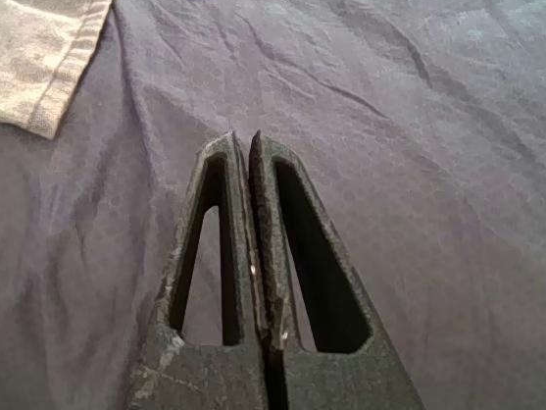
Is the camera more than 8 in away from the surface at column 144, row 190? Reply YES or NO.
YES
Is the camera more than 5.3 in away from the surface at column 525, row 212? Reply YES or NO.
YES
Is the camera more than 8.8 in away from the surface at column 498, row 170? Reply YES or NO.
YES
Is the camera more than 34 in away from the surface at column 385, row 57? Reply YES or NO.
NO
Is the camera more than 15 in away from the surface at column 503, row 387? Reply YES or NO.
NO
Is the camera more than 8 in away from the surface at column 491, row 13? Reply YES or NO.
YES
